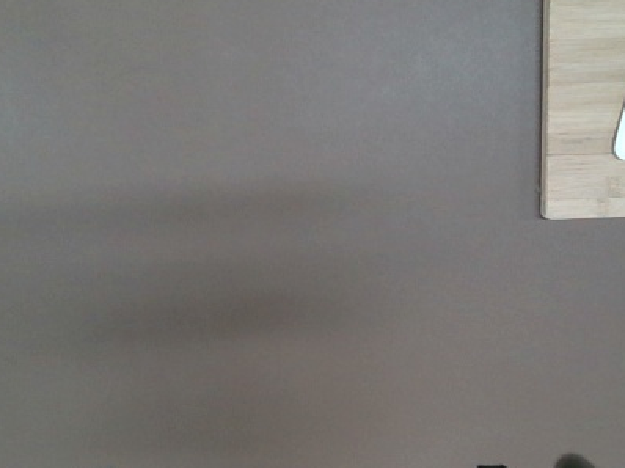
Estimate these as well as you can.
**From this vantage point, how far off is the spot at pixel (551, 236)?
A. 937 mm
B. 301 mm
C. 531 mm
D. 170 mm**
C

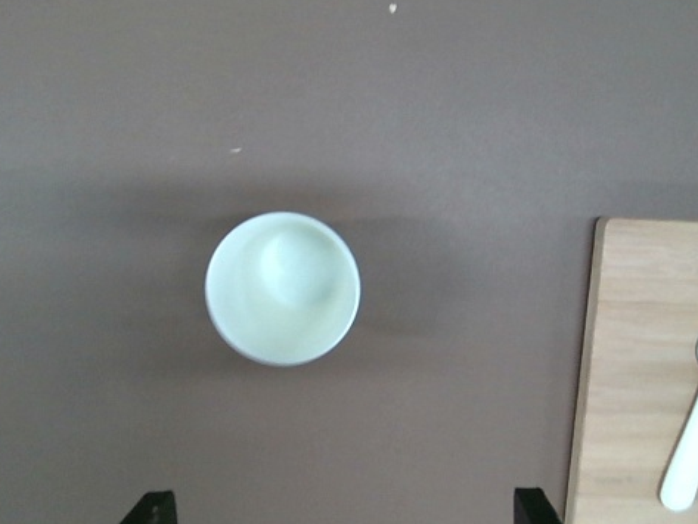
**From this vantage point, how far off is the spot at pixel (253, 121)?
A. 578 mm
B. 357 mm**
B

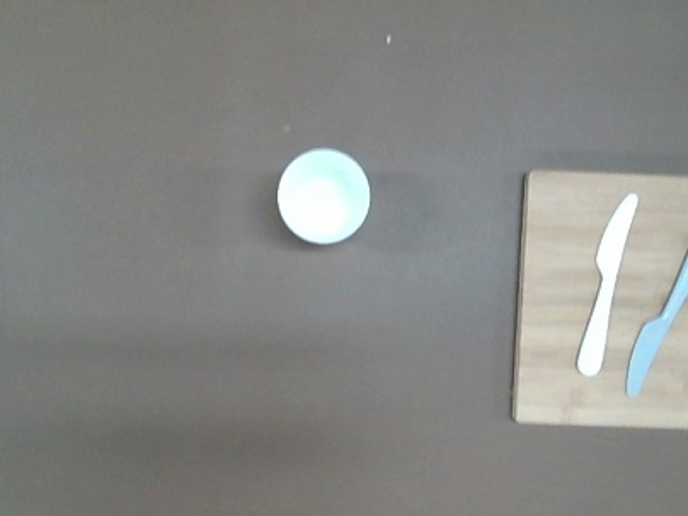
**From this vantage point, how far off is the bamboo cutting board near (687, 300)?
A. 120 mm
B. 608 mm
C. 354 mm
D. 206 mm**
B

